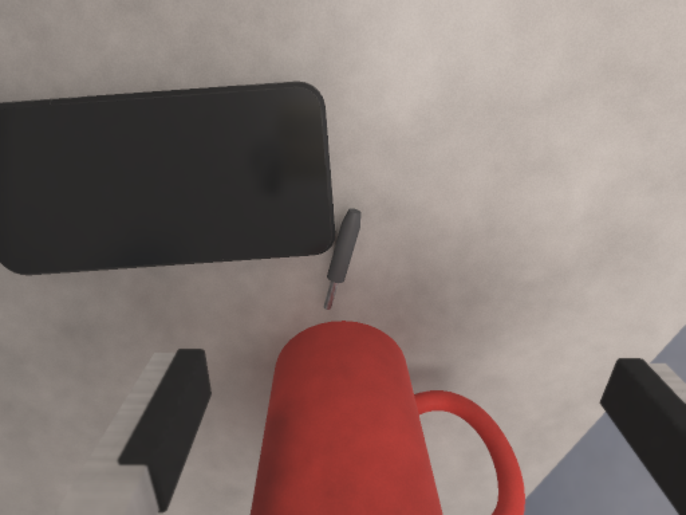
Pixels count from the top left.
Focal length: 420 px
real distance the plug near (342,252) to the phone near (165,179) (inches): 3.3
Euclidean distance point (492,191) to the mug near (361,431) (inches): 4.7
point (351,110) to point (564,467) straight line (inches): 27.6
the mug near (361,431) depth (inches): 6.3
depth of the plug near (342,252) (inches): 7.7
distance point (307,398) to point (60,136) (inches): 5.8
